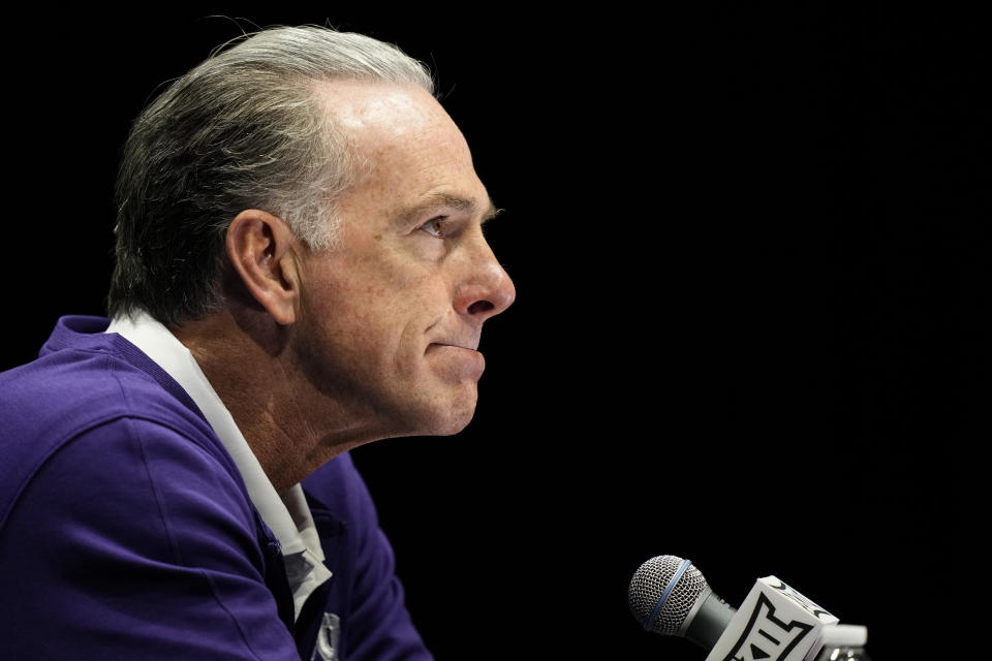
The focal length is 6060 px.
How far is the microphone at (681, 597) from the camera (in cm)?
358.6
